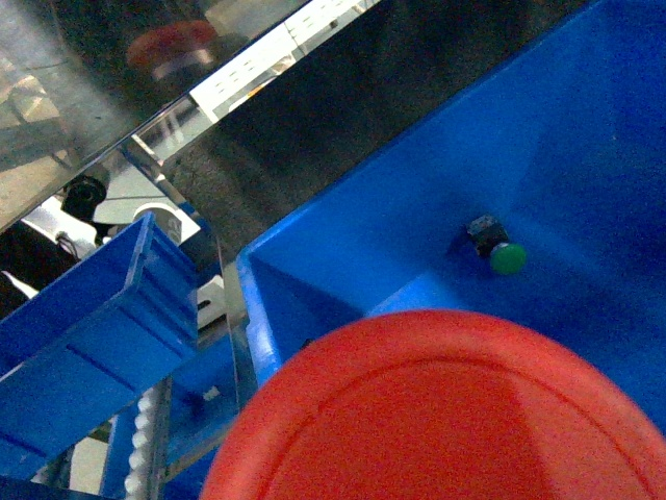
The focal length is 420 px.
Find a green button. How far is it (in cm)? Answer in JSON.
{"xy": [507, 257], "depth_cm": 43.1}
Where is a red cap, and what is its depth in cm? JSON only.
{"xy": [447, 418], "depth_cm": 7.9}
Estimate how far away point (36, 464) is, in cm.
67.4
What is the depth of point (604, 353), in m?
0.359
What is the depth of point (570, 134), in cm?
48.3
